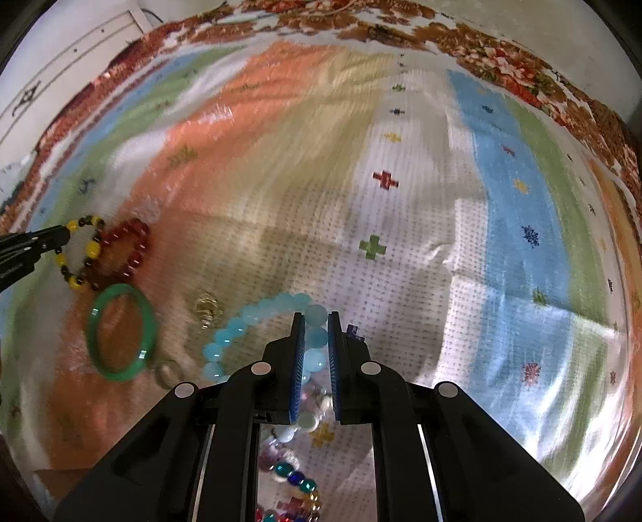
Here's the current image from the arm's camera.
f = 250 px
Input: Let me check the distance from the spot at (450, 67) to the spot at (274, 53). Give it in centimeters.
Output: 31.0 cm
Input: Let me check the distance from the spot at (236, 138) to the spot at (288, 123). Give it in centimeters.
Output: 5.2 cm
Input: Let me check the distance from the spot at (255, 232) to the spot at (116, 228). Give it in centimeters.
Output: 14.2 cm
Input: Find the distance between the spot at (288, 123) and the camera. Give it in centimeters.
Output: 21.3 cm
